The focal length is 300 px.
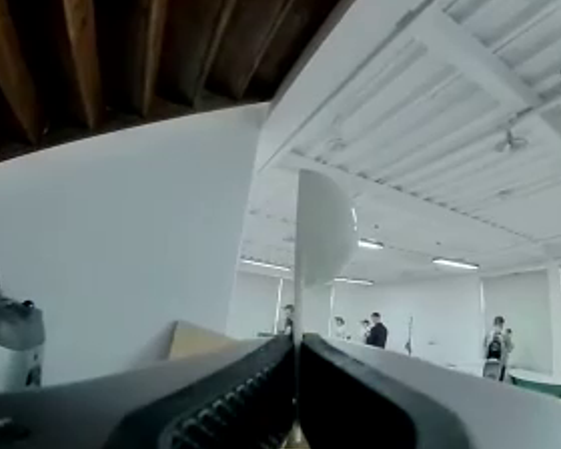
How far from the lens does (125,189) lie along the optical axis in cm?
141.3

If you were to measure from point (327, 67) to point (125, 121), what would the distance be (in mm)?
1050

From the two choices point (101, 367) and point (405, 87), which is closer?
point (101, 367)

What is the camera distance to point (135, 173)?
4.736 feet

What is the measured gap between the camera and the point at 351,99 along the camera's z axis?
1840mm

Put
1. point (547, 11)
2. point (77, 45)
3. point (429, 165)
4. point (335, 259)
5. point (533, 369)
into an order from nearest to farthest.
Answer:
point (335, 259)
point (77, 45)
point (547, 11)
point (429, 165)
point (533, 369)

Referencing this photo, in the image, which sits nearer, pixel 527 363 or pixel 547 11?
pixel 547 11

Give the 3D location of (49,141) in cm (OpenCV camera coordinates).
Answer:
(-111.2, -36.8, 123.4)

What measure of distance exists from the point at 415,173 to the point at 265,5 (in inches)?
82.41

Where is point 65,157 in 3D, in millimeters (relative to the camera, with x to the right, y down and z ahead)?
(-1042, -299, 1283)

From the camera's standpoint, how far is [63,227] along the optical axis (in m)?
1.262

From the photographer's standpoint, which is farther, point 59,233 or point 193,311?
point 193,311

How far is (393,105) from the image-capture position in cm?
182.6

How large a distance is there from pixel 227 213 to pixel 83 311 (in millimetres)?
866

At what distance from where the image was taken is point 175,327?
4.711 ft

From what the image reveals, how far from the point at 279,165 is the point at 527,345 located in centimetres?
529.8

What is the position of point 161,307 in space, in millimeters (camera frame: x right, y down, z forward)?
(-577, 408, 1425)

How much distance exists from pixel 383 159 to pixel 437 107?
0.768 meters

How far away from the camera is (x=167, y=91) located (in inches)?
56.96

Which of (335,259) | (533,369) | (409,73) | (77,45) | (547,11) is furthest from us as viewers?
(533,369)

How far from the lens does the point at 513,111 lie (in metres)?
1.364

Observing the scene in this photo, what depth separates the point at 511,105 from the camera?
131.9cm

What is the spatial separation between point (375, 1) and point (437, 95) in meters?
0.965
